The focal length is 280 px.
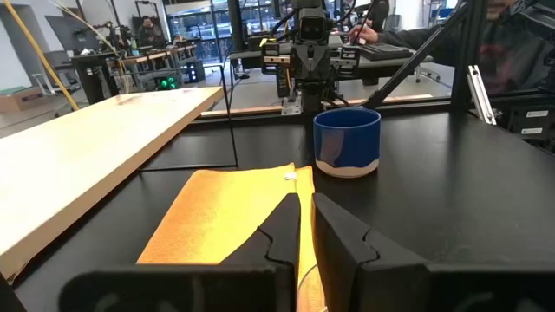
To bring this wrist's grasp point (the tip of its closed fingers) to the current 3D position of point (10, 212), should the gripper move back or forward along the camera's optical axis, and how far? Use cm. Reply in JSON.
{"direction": "forward", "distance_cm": 4.9}

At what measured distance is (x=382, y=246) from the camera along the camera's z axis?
6.5 centimetres

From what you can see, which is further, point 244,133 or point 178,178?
point 244,133

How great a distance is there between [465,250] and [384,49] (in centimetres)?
104.1

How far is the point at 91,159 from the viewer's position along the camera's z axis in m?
0.219

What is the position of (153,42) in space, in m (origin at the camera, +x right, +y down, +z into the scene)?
(-2.189, -2.032, 4.842)

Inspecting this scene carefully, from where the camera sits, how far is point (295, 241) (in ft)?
0.227

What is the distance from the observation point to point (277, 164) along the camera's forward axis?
1.668ft

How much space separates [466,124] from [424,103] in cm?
16.1

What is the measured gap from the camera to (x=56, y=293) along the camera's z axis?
0.290m

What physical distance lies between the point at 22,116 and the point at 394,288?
6.112m

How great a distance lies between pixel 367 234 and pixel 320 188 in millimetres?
353

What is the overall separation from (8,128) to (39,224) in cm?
522.3

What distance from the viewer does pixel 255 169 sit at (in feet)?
1.636

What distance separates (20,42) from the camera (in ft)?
16.413

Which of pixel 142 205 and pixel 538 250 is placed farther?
pixel 142 205

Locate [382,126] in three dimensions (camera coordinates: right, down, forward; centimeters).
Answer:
(23.0, -7.3, 62.7)

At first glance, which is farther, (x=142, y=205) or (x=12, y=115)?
(x=12, y=115)

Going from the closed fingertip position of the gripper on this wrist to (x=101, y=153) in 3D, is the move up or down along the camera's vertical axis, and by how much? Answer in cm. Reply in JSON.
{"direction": "up", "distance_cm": 2.3}

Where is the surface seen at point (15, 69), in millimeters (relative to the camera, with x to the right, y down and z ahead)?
(-4704, -1585, 4942)

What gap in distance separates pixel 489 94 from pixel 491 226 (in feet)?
1.829

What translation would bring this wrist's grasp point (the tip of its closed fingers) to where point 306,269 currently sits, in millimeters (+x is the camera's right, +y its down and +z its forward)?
(15, 87, 158)

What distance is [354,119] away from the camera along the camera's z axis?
485mm

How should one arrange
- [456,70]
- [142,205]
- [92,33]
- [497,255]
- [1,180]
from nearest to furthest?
[1,180], [497,255], [142,205], [456,70], [92,33]

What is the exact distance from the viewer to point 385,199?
0.380 metres

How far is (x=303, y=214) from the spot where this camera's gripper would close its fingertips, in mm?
253

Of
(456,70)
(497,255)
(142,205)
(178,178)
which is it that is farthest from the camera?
(456,70)
